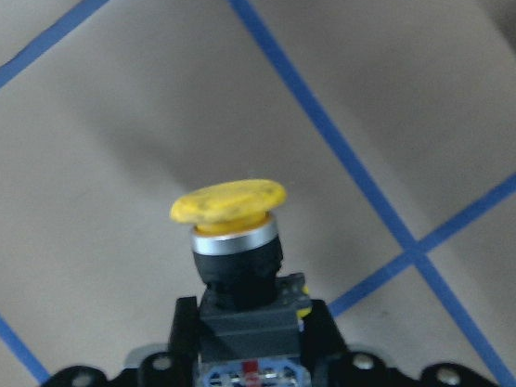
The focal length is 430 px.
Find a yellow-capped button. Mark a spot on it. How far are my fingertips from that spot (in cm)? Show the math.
Where the fingertips would meet: at (254, 320), depth ≈ 16.0 cm
Yellow-capped button: at (234, 206), depth ≈ 14.2 cm
Ahead = object depth - fingertip depth = 14.2 - 16.0 = -1.8 cm
Right of the fingertips ≈ -0.8 cm
Down from the fingertips ≈ -4.4 cm
Distance = sqrt(ahead^2 + right^2 + down^2) = sqrt((-1.8)^2 + (-0.8)^2 + (-4.4)^2) = 4.8 cm
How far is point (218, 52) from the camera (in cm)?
25.1
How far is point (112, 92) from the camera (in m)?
0.254
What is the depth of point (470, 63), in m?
0.249
